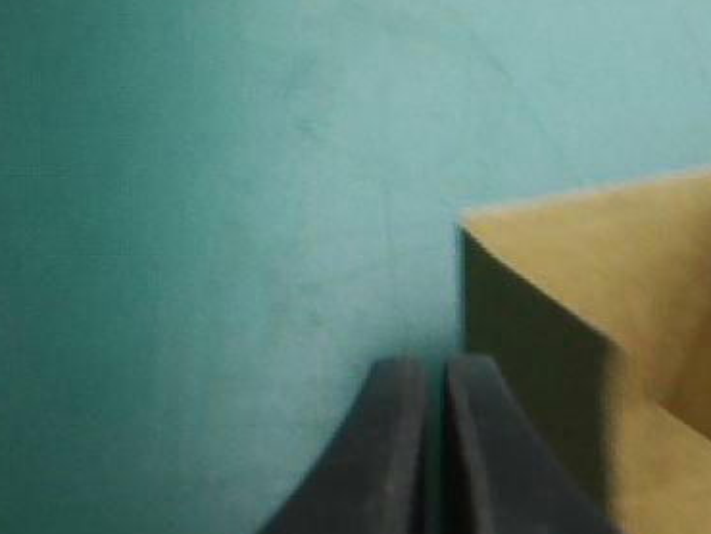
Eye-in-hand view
depth at the surface at x=70, y=531: 33.1 cm
the surface at x=97, y=356 depth: 34.8 cm
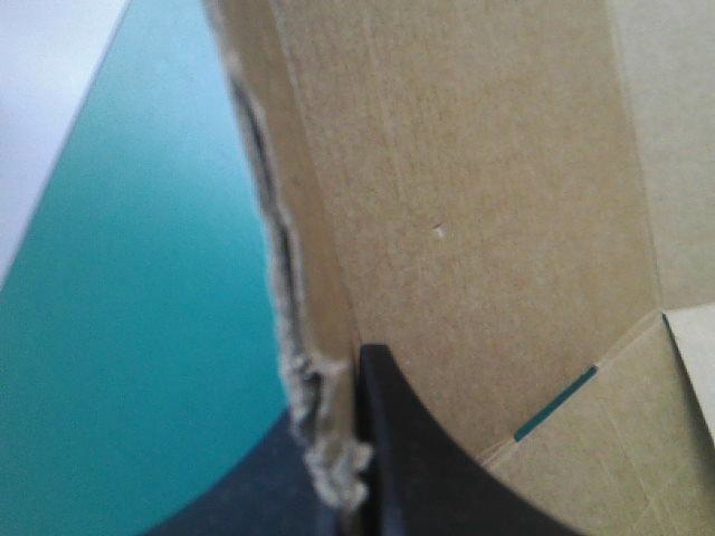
depth at the surface at x=459, y=461: 7.5 cm
the surface at x=371, y=381 depth: 9.8 cm
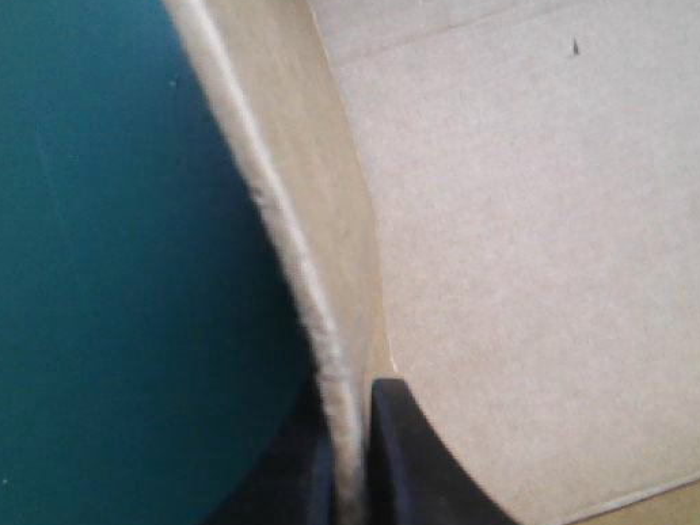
depth at the surface at x=414, y=460: 8.8 cm
the surface at x=338, y=460 depth: 9.3 cm
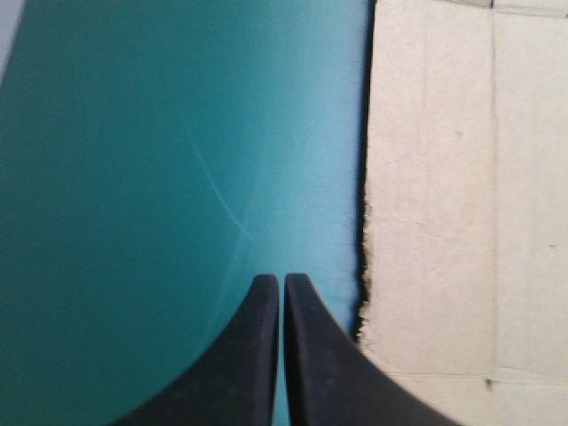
depth at the surface at x=562, y=130: 31.6 cm
the surface at x=404, y=85 depth: 32.6 cm
